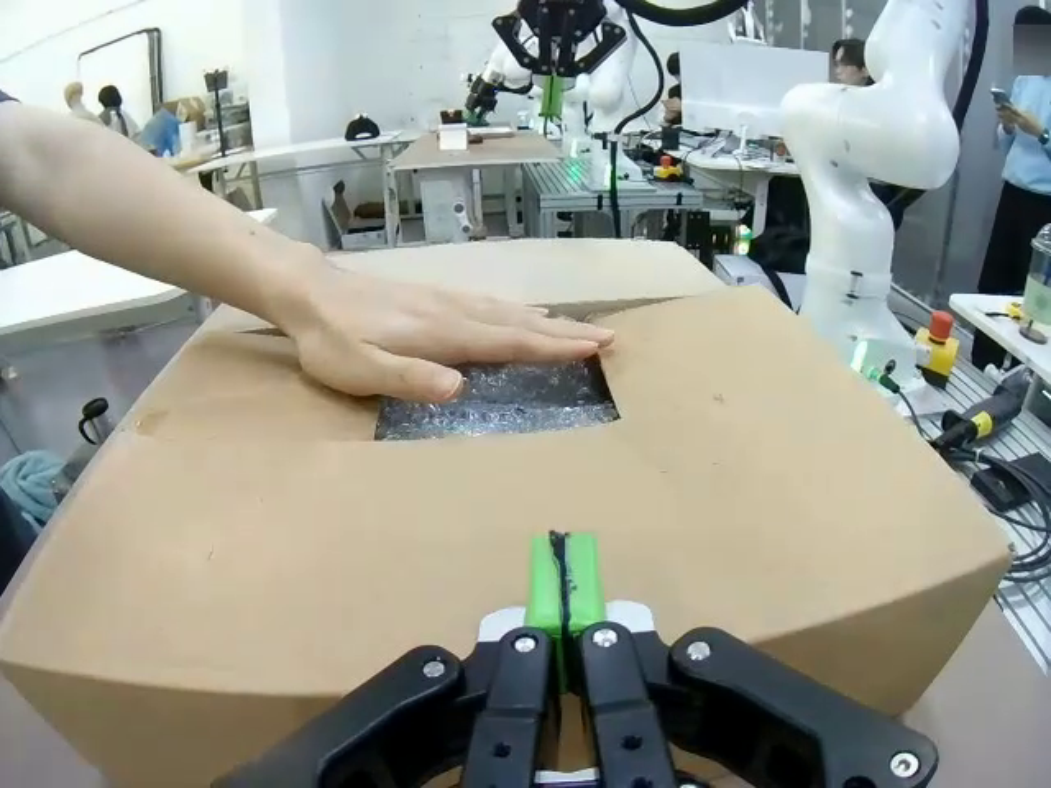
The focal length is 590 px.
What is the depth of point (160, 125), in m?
3.53
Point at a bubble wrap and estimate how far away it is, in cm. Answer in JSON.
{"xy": [509, 398], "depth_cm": 25.6}
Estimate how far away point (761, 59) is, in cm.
187.1
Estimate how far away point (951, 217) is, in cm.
273.0
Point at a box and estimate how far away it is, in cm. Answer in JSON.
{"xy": [247, 557], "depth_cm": 16.8}
